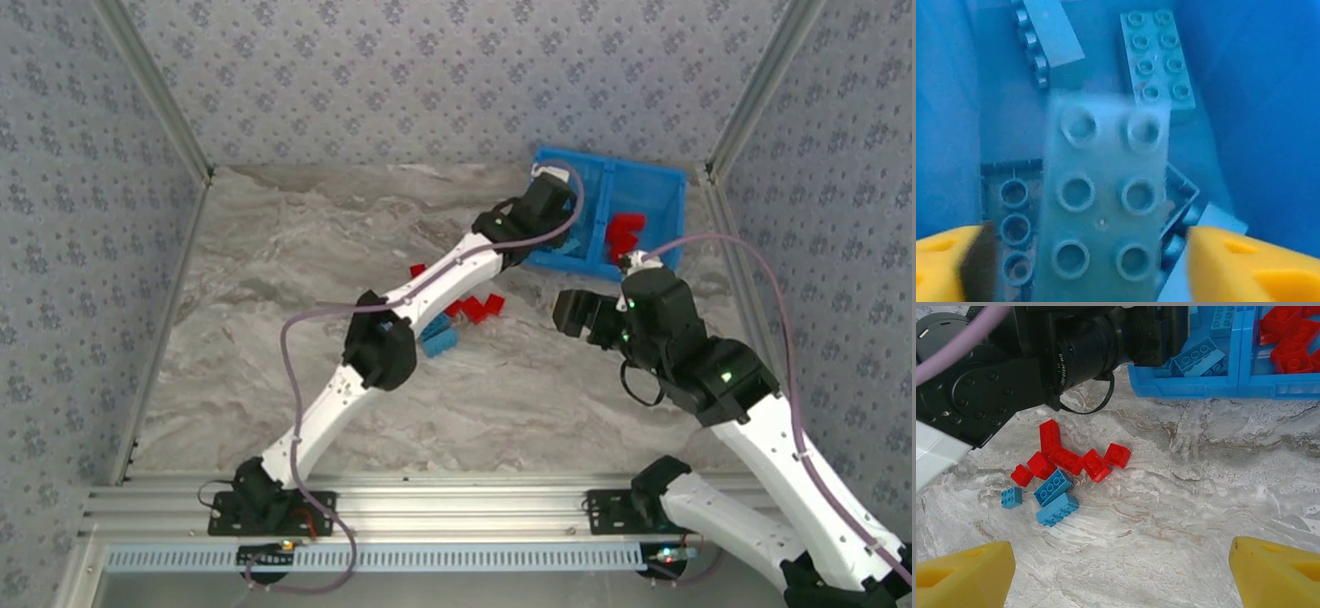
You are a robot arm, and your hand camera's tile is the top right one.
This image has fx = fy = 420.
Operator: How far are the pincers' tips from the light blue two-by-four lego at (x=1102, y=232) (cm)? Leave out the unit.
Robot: 0.6
